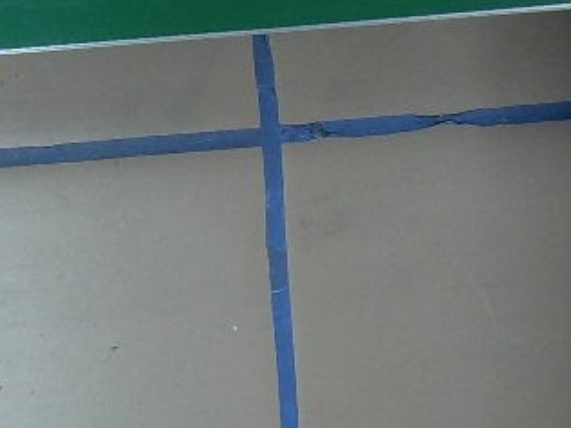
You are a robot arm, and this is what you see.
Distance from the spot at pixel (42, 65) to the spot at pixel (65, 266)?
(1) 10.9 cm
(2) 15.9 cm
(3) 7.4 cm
1
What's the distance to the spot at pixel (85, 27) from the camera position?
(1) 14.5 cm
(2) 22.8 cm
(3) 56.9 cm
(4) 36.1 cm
4
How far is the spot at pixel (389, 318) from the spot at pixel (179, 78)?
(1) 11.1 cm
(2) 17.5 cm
2
